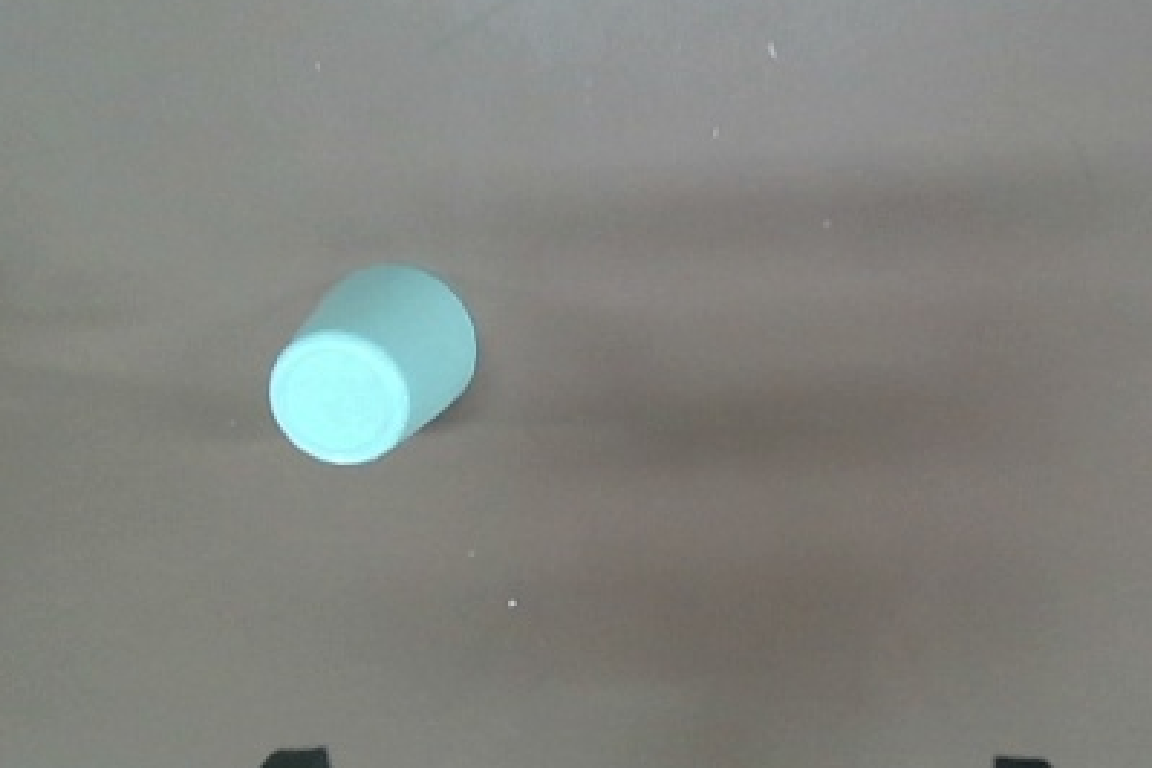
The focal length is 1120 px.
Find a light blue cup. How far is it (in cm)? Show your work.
Location: (382, 356)
Edge pixels: (317, 310), (429, 422)
Apparent size = √((429 − 317)² + (422 − 310)²) = 158 px
True size ≈ 6.5 cm
Distance from the camera = focal length × true size / apparent size = 1120 × 6.5 / 158 = 46.1 cm
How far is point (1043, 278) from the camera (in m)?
0.52
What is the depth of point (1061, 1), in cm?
48.1
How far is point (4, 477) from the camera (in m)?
0.54
